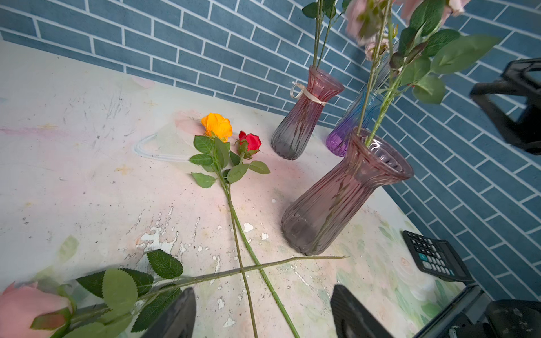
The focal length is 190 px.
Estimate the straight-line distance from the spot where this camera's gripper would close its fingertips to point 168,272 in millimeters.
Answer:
191

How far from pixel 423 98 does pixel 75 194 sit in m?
0.503

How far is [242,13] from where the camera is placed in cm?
51.4

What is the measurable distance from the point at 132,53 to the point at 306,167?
555 millimetres

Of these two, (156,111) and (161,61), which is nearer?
(156,111)

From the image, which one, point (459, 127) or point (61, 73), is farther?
point (459, 127)

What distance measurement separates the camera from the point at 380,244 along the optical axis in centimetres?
49.9

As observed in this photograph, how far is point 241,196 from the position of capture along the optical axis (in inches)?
15.71

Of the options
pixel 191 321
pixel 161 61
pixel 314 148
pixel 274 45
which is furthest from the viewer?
pixel 314 148

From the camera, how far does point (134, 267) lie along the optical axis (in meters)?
0.245

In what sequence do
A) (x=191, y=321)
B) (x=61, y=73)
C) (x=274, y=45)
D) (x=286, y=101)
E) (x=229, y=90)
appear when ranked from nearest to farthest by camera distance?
(x=191, y=321) < (x=61, y=73) < (x=274, y=45) < (x=229, y=90) < (x=286, y=101)

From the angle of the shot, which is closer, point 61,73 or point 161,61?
point 61,73

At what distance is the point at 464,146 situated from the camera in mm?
605

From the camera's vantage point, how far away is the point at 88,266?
226mm

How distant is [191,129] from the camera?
46.9 cm

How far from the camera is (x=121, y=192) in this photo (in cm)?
29.9

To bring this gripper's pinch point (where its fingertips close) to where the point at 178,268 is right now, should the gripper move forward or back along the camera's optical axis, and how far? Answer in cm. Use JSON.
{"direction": "forward", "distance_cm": 14.2}

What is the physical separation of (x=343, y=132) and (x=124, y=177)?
687mm

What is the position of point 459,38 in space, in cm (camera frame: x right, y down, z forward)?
(21.0, -14.7, 20.4)

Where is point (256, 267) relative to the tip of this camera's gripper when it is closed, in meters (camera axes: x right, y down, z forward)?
(-0.011, 0.074, 0.211)

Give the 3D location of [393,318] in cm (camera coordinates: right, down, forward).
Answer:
(25.3, 24.2, 36.5)

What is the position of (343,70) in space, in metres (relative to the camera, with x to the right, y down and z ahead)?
(0.323, -0.427, 0.758)

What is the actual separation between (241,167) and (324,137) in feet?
1.747

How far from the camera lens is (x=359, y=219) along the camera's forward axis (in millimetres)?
531

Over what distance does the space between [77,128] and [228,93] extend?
43.2cm

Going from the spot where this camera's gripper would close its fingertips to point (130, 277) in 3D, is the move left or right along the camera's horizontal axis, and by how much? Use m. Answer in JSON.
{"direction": "left", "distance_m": 0.143}

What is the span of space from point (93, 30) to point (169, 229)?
49.6 centimetres
